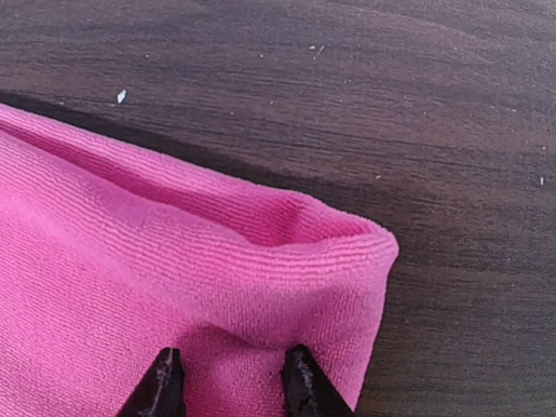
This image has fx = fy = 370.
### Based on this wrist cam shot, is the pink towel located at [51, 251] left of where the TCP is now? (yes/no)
yes

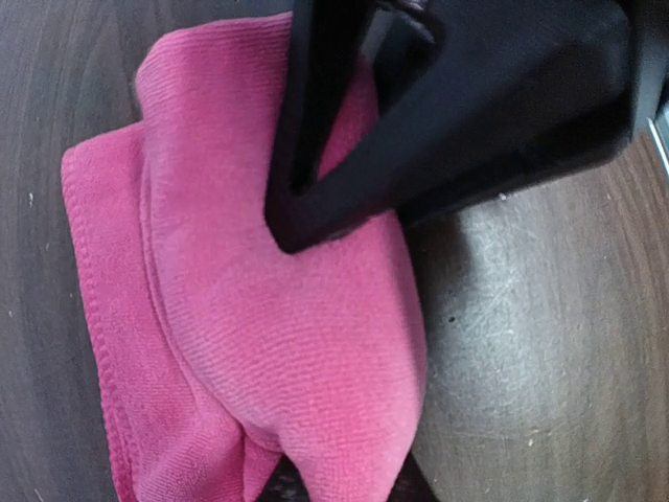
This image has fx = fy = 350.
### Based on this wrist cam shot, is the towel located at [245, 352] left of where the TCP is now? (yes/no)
yes

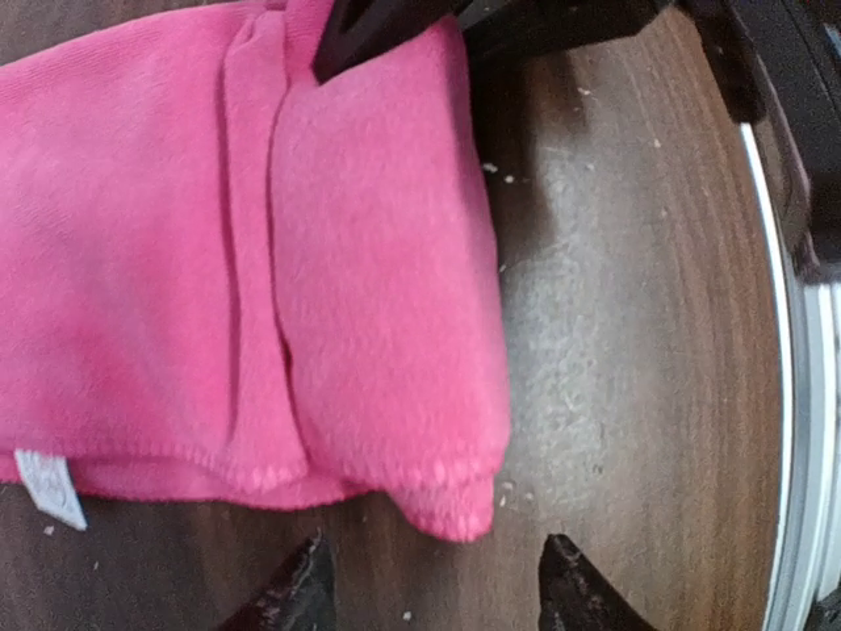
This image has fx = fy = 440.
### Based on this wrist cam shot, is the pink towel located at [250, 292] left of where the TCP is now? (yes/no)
yes

